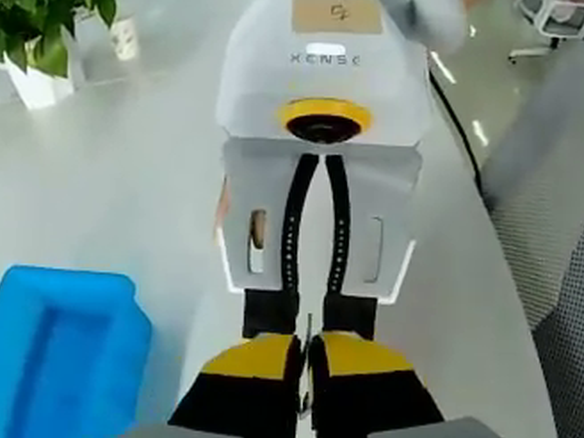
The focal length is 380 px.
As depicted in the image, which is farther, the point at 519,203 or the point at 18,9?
the point at 18,9

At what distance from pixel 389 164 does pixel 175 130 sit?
34.3cm

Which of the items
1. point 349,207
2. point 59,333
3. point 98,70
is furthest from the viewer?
point 98,70

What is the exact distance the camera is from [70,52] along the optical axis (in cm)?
49.3

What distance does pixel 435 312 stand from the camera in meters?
0.240

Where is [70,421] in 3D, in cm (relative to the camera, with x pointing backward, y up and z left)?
(-19.9, -14.5, 15.1)

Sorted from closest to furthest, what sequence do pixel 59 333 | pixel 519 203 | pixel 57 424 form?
1. pixel 57 424
2. pixel 59 333
3. pixel 519 203

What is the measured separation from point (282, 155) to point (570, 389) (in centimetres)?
25.2

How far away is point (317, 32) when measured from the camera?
0.091 metres

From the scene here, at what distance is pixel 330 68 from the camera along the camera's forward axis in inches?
3.58

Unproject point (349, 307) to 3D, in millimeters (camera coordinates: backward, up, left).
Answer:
(-150, -36, -23)

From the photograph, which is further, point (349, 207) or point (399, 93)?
point (349, 207)

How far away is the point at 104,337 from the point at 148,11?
39.07 inches

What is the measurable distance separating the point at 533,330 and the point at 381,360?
0.225m

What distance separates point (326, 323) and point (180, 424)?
9.2cm

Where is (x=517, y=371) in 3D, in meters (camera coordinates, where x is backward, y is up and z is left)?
(-0.199, -0.104, -0.143)

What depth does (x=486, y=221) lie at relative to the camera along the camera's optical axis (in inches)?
11.21

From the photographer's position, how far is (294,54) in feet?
0.300

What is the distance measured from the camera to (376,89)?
0.310 feet

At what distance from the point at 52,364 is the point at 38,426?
0.175 ft

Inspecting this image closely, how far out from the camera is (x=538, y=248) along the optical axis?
0.251 m

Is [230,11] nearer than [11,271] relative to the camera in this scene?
No

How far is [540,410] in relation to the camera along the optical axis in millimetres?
176
